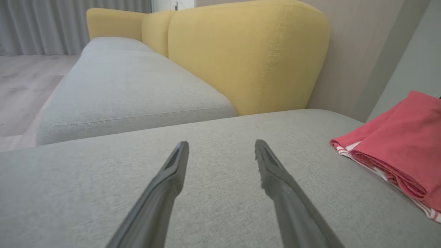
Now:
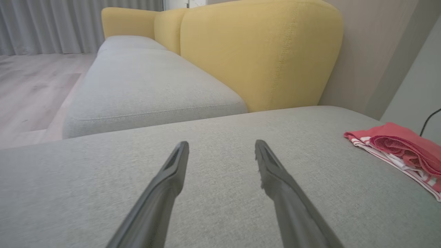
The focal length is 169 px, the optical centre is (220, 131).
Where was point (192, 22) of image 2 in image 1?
[180, 24]
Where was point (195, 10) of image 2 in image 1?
[183, 12]
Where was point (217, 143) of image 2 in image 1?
[203, 149]
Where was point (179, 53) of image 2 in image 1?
[167, 56]
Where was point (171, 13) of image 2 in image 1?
[159, 15]
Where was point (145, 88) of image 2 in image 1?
[128, 91]
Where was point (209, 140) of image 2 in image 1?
[194, 146]
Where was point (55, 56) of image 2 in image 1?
[37, 57]
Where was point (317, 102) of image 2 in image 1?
[306, 105]
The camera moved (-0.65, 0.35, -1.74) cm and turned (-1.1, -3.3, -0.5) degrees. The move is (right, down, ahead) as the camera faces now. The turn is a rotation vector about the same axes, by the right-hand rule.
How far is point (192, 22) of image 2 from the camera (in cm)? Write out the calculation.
In image 1: (180, 24)
Lens distortion: small
With the camera's turn undone = (180, 24) rotated by (1.1, 3.3, 0.5) degrees = (191, 20)
Shift in y = 20 − 22 = -2 px, too small to triangulate
Depth ≈ 108.6 cm
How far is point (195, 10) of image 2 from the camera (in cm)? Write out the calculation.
In image 1: (183, 12)
Lens distortion: small
With the camera's turn undone = (183, 12) rotated by (1.1, 3.3, 0.5) degrees = (194, 8)
Shift in y = 8 − 10 = -2 px, too small to triangulate
Depth ≈ 110.8 cm
